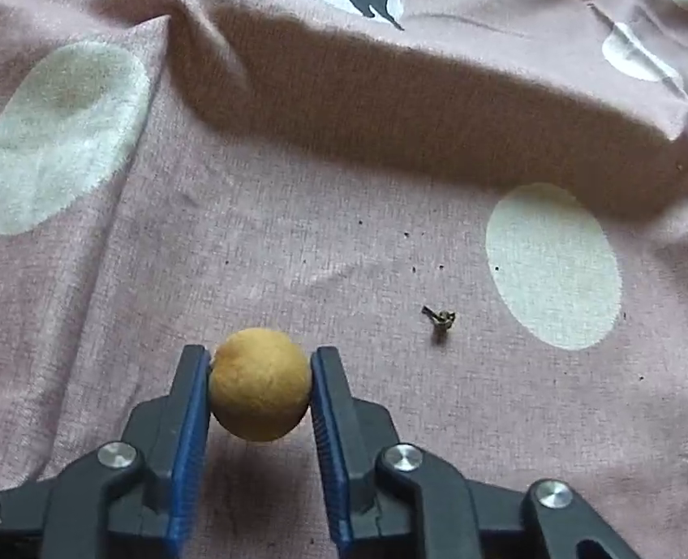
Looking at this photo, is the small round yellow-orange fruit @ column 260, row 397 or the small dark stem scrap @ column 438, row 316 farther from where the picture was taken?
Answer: The small dark stem scrap
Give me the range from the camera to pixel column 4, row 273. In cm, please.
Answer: Around 10.8 centimetres
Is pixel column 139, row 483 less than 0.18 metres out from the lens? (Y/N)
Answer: Y
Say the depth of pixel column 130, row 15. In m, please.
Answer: Around 0.156 metres
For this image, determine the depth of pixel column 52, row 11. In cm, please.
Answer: Around 15.4 centimetres
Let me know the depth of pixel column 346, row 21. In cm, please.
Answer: Around 16.4 centimetres
